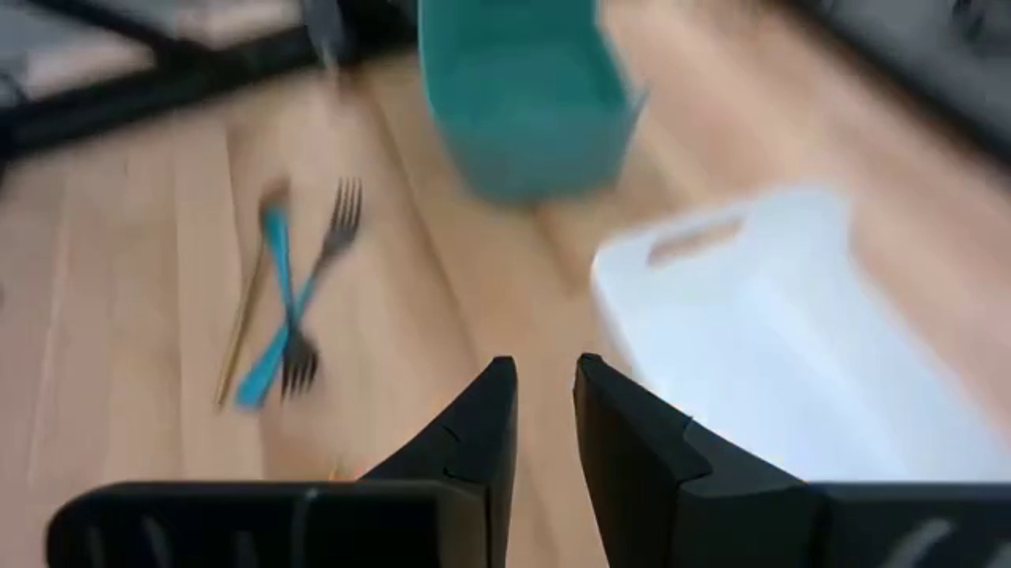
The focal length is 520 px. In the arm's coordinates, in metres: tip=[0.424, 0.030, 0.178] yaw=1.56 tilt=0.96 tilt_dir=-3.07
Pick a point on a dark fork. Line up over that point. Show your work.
Dark fork: at (345, 218)
Going straight down, the gripper lands at: (563, 524)
Gap right in the image ≈ -0.150 m
Gap up in the image ≈ 0.214 m
Image right, in the arm's axes = (cos(yaw), sin(yaw)) = (cos(1.56), sin(1.56)) = (0.011, 1.000)
Image up, in the arm's axes = (-sin(yaw), cos(yaw)) = (-1.000, 0.011)
Move = gap right * image right + gap up * image up = -0.150 * (0.011, 1.000) + 0.214 * (-1.000, 0.011) = (-0.216, -0.148) m
New position = tip + move = (0.424, 0.030) + (-0.216, -0.148) = (0.208, -0.118) m
Distance to move = sqrt((-0.216)^2 + (-0.148)^2) = 0.262 m
Lined up before moving (within 0.02 m)? 0.262 >= 0.02, so no
